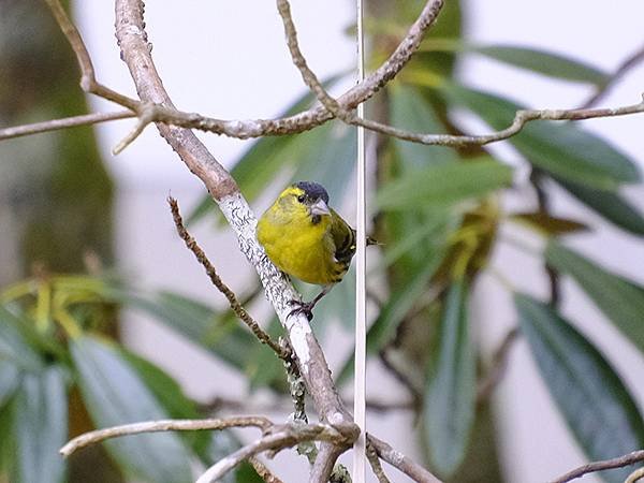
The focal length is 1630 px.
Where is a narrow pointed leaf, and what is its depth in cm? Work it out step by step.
Pixel: (451, 386)
Opposite edges: (444, 474), (459, 281)
Apparent size = sqrt((459 - 444)^2 + (474 - 281)^2) = 194 px
True size: about 16.7 cm
Distance = focal length * true size / apparent size = 1630 * 16.7 / 194 = 140.3 cm
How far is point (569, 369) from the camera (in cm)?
141.8
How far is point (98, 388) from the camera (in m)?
1.376
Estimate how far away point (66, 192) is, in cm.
170.7
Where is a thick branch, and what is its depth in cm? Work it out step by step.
Pixel: (232, 213)
Opposite edges: (116, 3), (354, 428)
Apparent size = sqrt((354 - 116)^2 + (428 - 3)^2) = 487 px
True size: about 27.6 cm
Distance = focal length * true size / apparent size = 1630 * 27.6 / 487 = 92.4 cm
